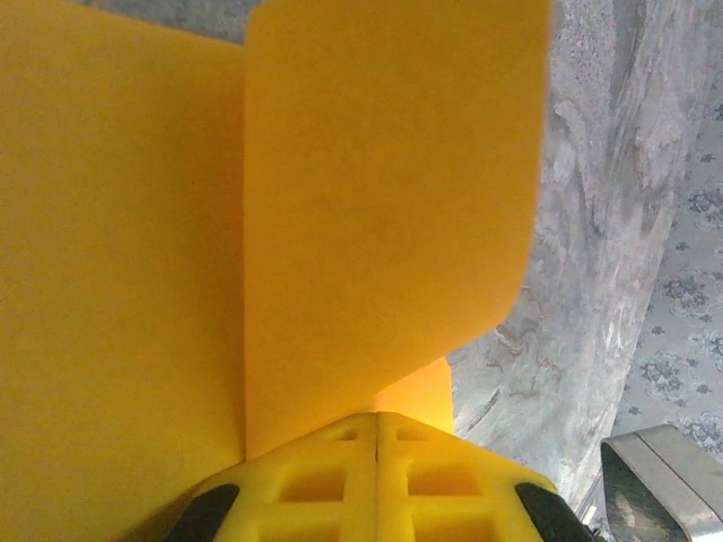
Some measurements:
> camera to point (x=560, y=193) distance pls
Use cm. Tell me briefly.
I'd estimate 16.3 centimeters.
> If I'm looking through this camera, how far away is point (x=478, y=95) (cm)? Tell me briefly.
Roughly 9.1 centimeters from the viewpoint.
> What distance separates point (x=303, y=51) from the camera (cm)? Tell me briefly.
5.9 centimeters from the camera.
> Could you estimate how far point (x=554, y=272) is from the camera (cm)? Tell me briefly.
Estimated at 18.1 centimeters.
